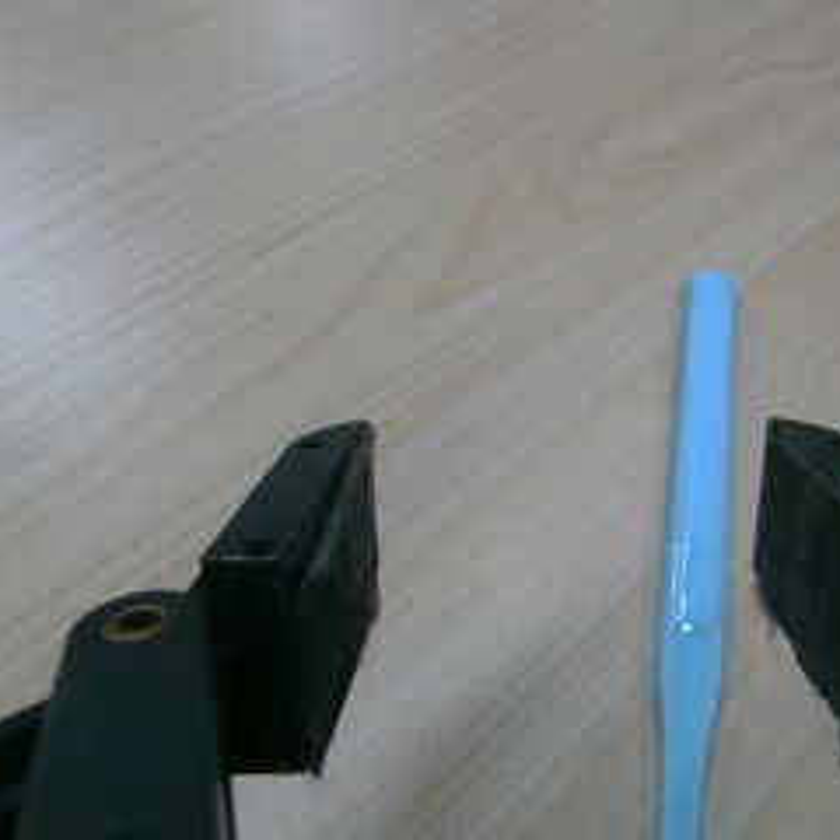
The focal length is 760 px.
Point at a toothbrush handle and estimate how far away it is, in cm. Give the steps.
Location: (698, 526)
Edge pixels: (666, 553), (729, 556)
Size in pixels = √((729 - 666)² + (556 - 553)²) = 63 px
Real size ≈ 1.3 cm
Distance = focal length × real size / size in pixels = 760 × 1.3 / 63 = 15.7 cm
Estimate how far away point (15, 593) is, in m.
0.146
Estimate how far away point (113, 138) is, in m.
0.248
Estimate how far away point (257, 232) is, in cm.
21.9
